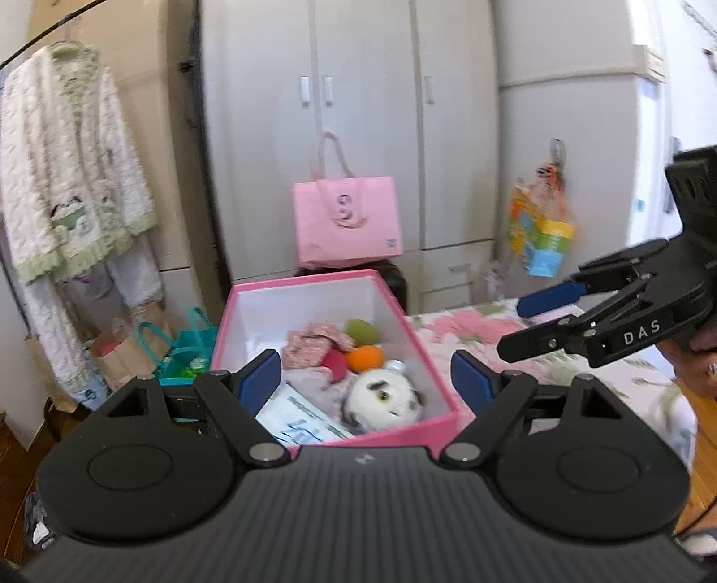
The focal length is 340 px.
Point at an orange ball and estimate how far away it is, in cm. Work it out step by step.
Pixel: (366, 357)
Endpoints: (346, 363), (385, 353)
Span in pixels = sqrt((385 - 346)**2 + (363 - 353)**2) = 40 px
Real span ~ 5.4 cm
Distance = focal length * real span / span in pixels = 340 * 5.4 / 40 = 45.9 cm
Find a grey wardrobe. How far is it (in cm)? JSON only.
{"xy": [358, 112], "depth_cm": 98.8}
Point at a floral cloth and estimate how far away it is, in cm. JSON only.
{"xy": [316, 343], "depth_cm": 40.4}
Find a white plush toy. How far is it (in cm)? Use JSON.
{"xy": [385, 396], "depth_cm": 30.7}
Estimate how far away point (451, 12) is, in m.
0.902
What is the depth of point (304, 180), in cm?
102.9
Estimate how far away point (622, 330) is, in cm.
12.0
